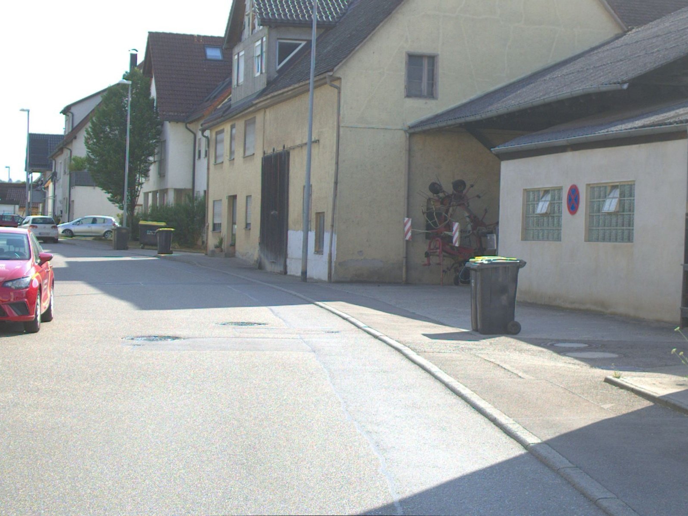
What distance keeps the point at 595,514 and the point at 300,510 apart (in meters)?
1.56

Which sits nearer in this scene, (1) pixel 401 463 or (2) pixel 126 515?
(2) pixel 126 515

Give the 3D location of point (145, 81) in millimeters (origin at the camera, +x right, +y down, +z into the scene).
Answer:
(-10535, -9335, 78266)

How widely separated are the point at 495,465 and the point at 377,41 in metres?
31.7

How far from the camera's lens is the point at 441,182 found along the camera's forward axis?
40894 millimetres

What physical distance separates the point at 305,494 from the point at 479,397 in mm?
4718

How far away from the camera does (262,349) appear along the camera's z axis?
18.1 metres

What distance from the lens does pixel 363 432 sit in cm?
1089

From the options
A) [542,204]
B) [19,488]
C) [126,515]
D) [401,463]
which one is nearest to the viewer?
[126,515]

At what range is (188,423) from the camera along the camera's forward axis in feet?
36.9

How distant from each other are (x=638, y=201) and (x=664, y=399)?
42.8 feet

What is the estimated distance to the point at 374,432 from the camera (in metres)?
10.9

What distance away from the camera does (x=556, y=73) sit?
39.9 m

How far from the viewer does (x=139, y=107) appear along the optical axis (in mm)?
78804

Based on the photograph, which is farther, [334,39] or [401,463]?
[334,39]

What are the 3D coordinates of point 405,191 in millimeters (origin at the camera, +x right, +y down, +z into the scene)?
(1683, -1821, 40624)

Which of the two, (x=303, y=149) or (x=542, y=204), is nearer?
(x=542, y=204)

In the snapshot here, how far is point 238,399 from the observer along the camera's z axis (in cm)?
1294

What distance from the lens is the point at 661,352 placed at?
18289mm

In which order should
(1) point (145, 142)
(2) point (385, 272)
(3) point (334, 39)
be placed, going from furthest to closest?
(1) point (145, 142)
(3) point (334, 39)
(2) point (385, 272)

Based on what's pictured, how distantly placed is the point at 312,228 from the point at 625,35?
10.8 metres

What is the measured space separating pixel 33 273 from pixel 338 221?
22.0 meters

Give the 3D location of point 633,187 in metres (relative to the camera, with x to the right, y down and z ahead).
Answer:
(5.01, -1.21, 25.55)
